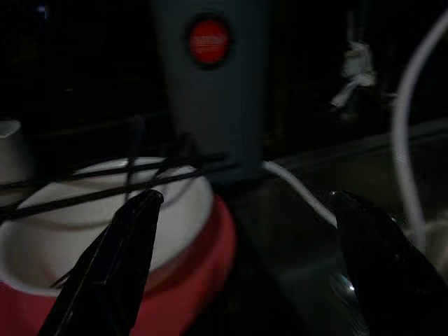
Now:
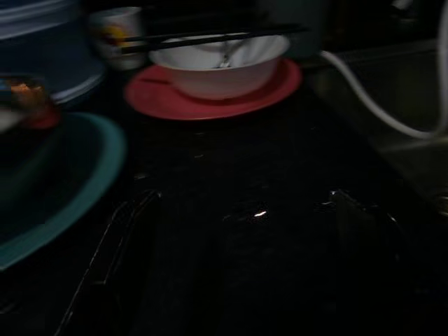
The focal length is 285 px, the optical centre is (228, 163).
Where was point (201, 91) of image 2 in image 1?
hidden
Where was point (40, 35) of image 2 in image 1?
out of view
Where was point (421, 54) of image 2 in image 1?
[369, 152]
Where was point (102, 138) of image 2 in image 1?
out of view
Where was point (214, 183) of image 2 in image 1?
out of view
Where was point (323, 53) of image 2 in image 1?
[263, 164]
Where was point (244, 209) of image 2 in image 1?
out of view
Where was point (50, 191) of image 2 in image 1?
out of view
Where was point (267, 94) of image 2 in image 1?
[187, 272]
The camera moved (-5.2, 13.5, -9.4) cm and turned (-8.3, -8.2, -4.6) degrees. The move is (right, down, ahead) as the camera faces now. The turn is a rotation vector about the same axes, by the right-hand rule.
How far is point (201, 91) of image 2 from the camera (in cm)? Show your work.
In image 1: hidden, so can't triangulate
Depth ≈ 31.5 cm
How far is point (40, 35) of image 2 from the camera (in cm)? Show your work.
In image 1: out of view, so can't triangulate
Depth ≈ 33.3 cm
